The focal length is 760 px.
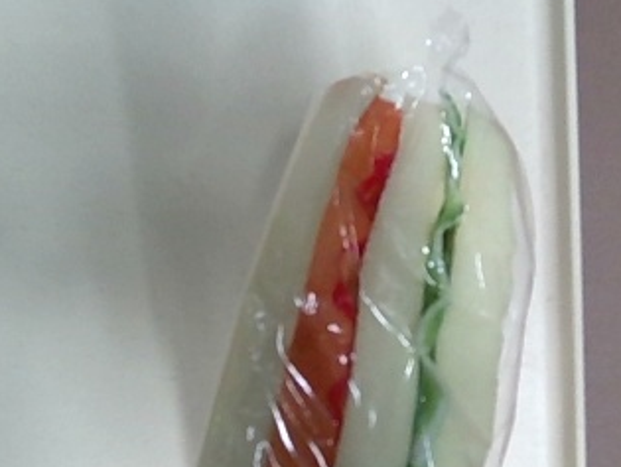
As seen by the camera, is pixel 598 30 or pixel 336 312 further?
pixel 598 30

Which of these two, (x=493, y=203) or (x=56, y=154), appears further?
(x=56, y=154)

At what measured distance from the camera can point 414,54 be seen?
0.833ft

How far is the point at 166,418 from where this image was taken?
0.849ft

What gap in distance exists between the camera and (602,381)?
25.7 cm

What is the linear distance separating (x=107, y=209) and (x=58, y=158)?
0.073 feet

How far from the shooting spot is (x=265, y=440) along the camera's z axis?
0.129 metres

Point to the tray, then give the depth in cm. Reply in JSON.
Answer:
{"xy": [40, 239], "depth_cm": 25.8}

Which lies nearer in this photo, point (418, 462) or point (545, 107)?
point (418, 462)

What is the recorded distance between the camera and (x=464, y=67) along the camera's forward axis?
0.831 feet

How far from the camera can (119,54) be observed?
0.839 ft

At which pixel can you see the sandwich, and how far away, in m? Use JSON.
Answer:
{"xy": [375, 434], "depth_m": 0.125}

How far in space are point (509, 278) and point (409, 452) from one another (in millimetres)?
44

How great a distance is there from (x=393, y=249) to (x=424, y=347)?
0.021m

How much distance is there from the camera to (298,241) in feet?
0.490

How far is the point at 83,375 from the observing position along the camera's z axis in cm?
25.9

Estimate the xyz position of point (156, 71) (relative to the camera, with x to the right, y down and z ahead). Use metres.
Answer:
(-0.048, -0.051, 0.256)

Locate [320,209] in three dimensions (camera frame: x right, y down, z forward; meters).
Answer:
(0.002, -0.004, 0.153)
